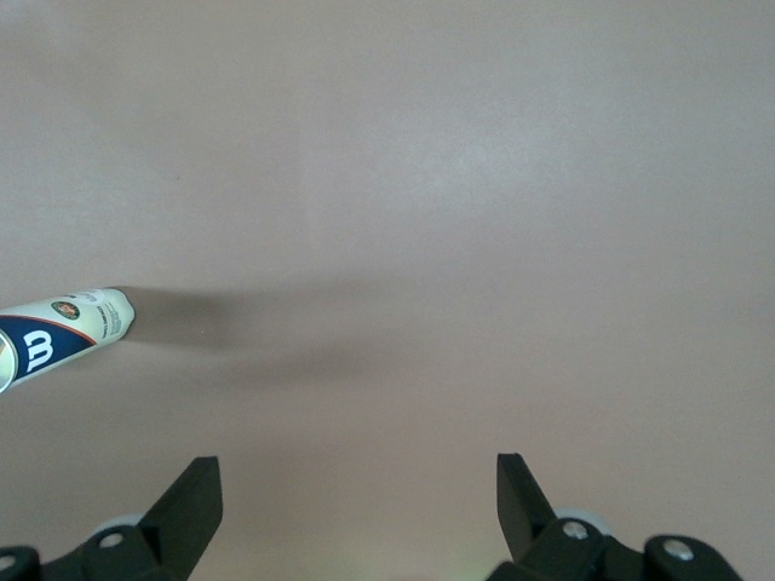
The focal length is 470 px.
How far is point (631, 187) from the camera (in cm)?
58.9
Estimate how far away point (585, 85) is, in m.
0.568
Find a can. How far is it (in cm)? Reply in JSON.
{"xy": [44, 333], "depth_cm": 45.6}
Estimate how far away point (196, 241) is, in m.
0.604
